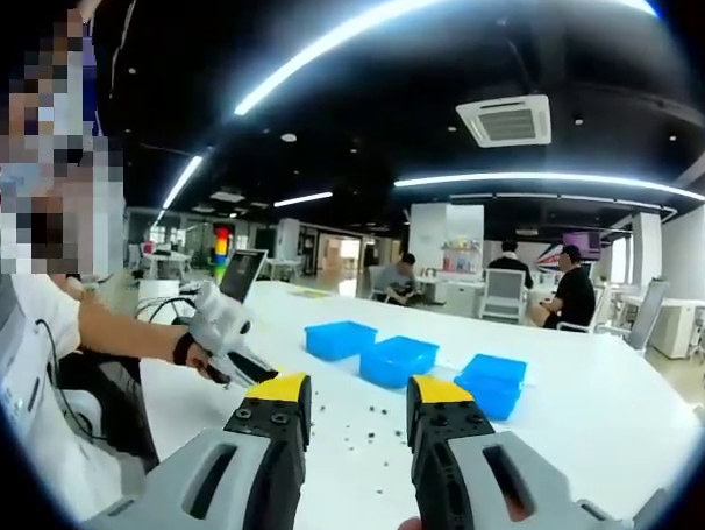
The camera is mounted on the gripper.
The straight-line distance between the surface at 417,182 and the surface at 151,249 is 6.12 m.
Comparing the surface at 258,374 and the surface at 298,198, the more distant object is the surface at 298,198.
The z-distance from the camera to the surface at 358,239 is 4.89 m.
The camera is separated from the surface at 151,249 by 4.46 m.
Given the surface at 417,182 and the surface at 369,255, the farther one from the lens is the surface at 369,255.
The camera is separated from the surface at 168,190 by 4.77 m.
